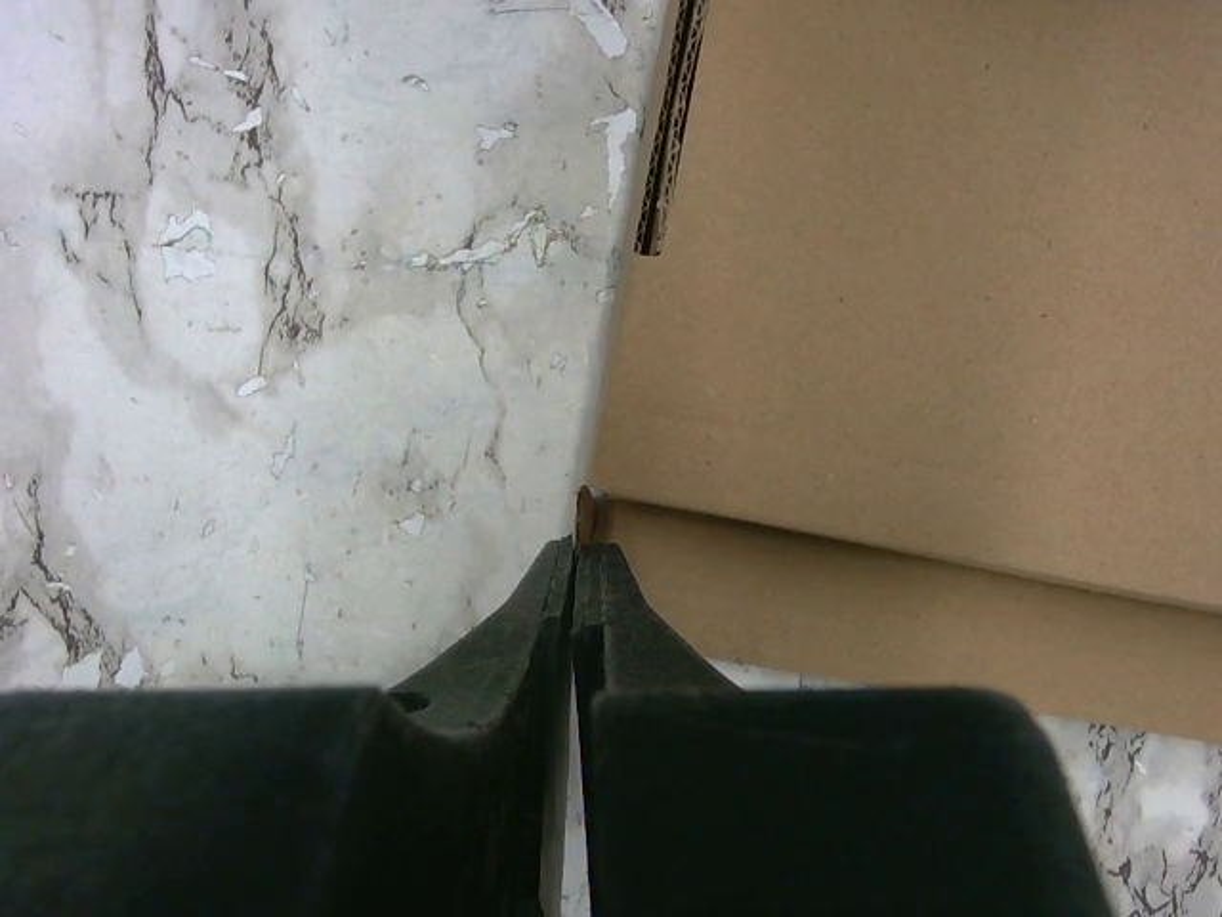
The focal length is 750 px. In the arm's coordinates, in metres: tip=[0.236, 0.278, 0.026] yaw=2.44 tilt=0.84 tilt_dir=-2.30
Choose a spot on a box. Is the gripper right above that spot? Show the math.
Box: at (909, 447)
Where the gripper would land: (579, 544)
Error right in the image ≈ 0.060 m
Error up in the image ≈ 0.021 m
Image right, in the arm's axes = (cos(yaw), sin(yaw)) = (cos(2.44), sin(2.44)) = (-0.764, 0.645)
Image up, in the arm's axes = (-sin(yaw), cos(yaw)) = (-0.645, -0.764)
Move = error right · image right + error up · image up = 0.060 · (-0.764, 0.645) + 0.021 · (-0.645, -0.764) = (-0.059, 0.023) m
New position = tip + move = (0.236, 0.278) + (-0.059, 0.023) = (0.177, 0.301) m
Length of the move = √((-0.059)² + 0.023²) = 0.063 m
Lined up (within 0.02 m)? 0.063 ≥ 0.02, so no
